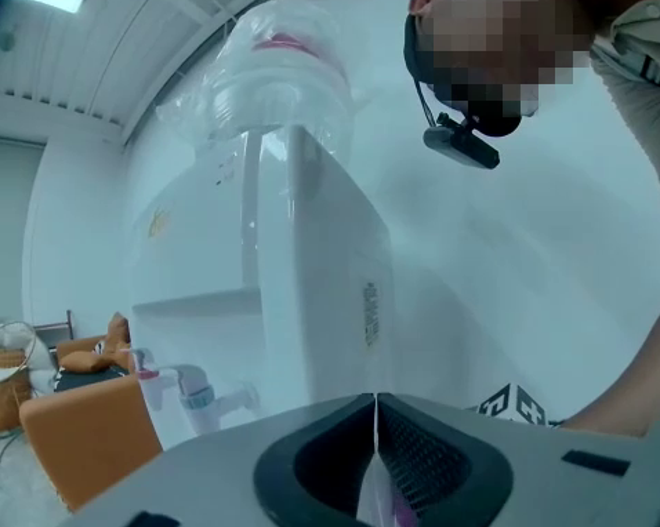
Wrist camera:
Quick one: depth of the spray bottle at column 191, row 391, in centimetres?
Approx. 12 cm.
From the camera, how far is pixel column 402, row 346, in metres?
Approx. 0.39 m.
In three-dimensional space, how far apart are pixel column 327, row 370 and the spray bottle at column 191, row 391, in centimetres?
Approx. 10 cm.
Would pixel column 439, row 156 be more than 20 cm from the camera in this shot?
Yes.
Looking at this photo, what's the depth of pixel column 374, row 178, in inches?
Approx. 18 in.
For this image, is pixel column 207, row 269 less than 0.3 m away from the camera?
Yes.
